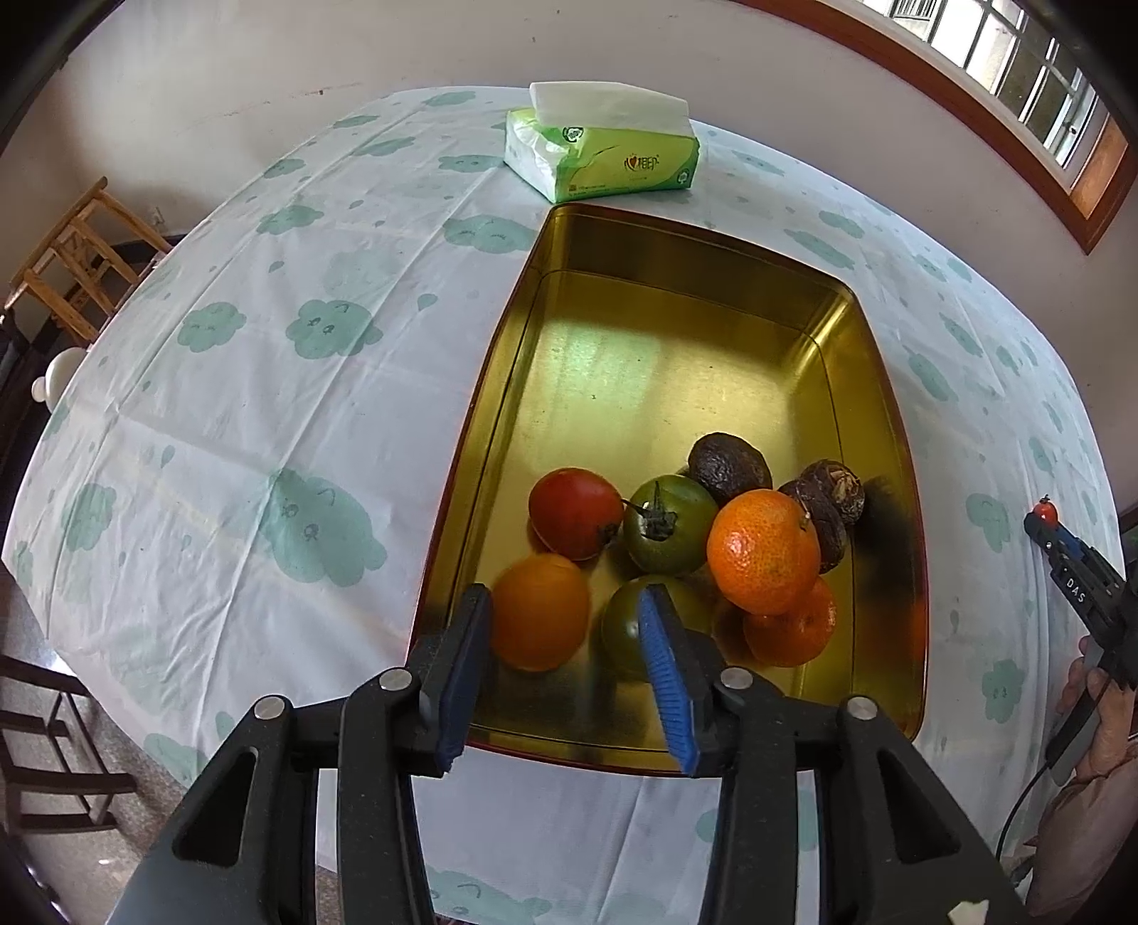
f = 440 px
<question>If a visual-servo error is the red fruit @ [575, 509]'s pixel position minus the dark brown fruit @ [827, 521]'s, does the x part of that error point right or left?
(A) left
(B) right</question>
<answer>(A)</answer>
<question>After turning the image a quarter turn clockwise, would the dark brown fruit @ [827, 521] sit below or above the red fruit @ [575, 509]?
(A) above
(B) below</question>
<answer>(B)</answer>
